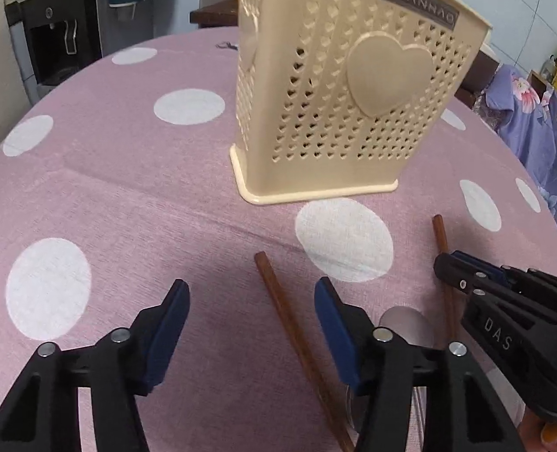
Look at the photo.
Q1. Quick check: how far is pixel column 401, row 64 from the metal spoon seen at column 405, row 321? Use a full sentence.
A1. distance from pixel column 401, row 64 to the metal spoon seen at column 405, row 321 is roughly 14.2 centimeters

Q2. Verify: the metal spoon seen at column 405, row 321 has smaller depth from the camera than pixel column 436, row 48. Reply YES or NO.
A2. NO.

Q3. Out of pixel column 128, row 353 and pixel column 401, row 64, which is closer in? Use a full sentence.
A3. The nearer to the camera, of pixel column 128, row 353 and pixel column 401, row 64, is pixel column 128, row 353.

